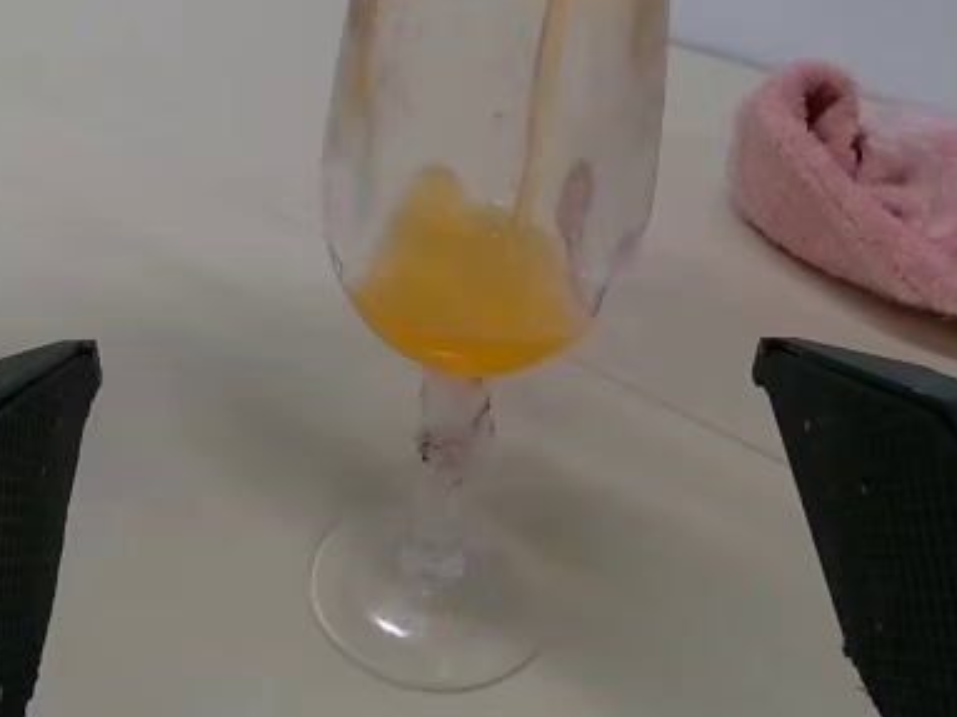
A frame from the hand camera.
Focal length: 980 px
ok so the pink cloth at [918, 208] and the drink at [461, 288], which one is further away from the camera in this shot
The pink cloth is deeper.
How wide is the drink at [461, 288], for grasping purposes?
I'd say 4.6 cm.
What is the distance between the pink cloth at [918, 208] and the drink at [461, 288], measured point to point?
The distance is about 30.2 cm.
